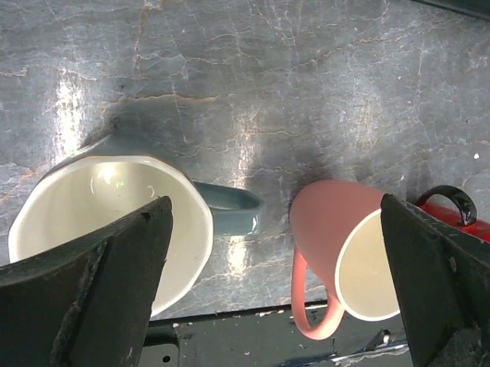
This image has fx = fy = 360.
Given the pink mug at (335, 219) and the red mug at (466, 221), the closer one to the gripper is the pink mug.
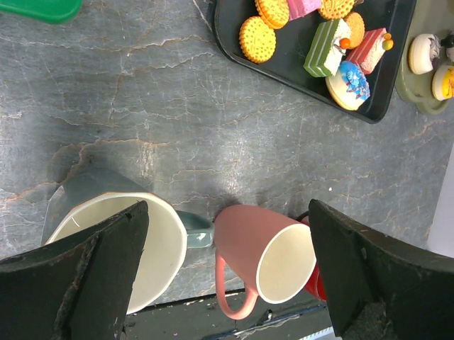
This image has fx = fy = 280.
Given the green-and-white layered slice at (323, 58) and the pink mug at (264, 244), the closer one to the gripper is the pink mug.
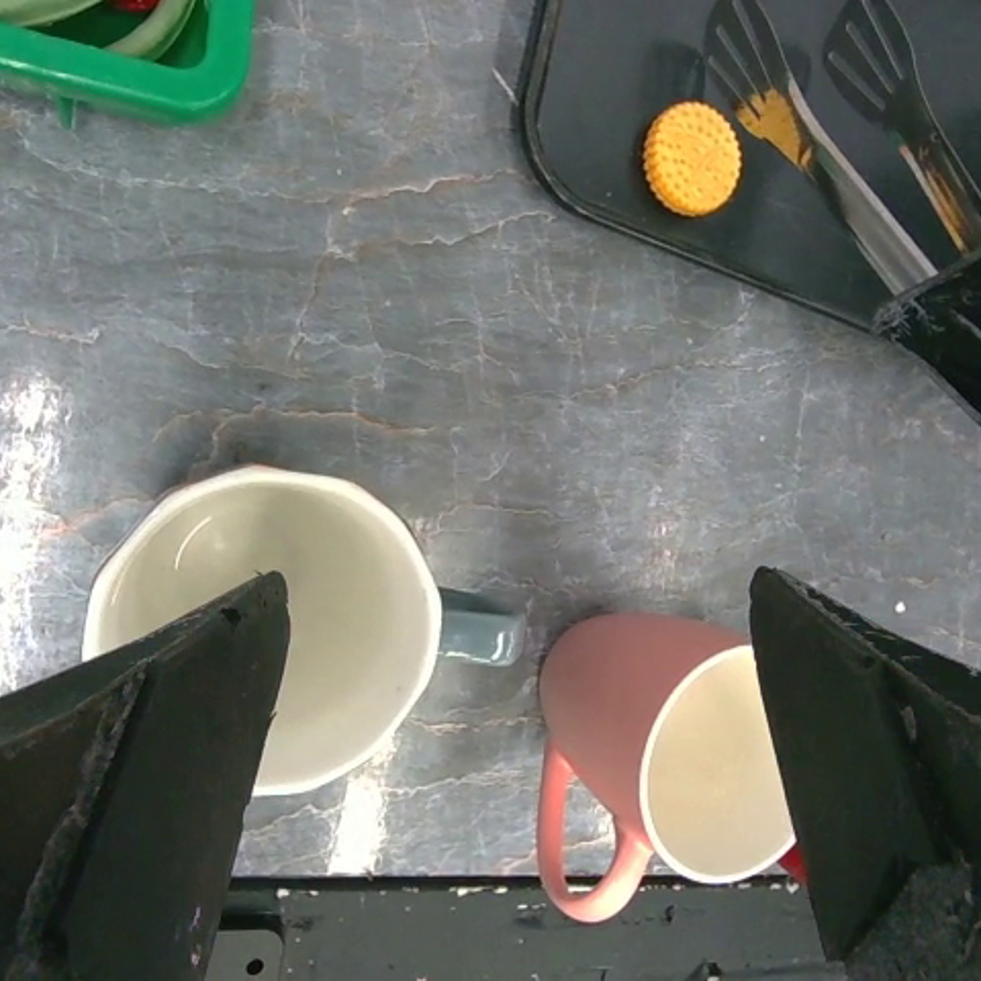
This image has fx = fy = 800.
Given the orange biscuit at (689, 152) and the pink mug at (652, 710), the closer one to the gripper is the pink mug.
